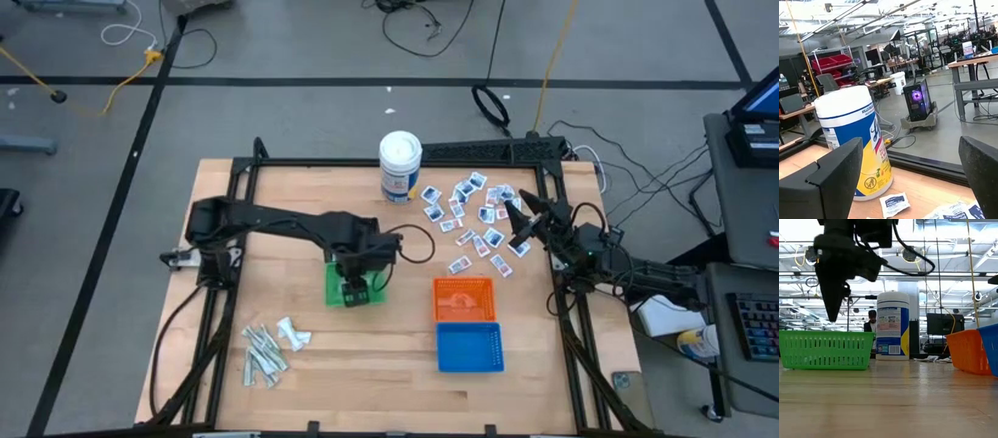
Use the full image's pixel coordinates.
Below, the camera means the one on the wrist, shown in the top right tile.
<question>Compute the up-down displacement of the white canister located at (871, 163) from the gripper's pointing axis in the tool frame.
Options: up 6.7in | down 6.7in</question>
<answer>down 6.7in</answer>
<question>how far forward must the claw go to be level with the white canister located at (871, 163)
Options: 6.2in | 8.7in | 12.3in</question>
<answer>8.7in</answer>
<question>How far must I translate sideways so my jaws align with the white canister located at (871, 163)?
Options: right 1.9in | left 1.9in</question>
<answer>left 1.9in</answer>
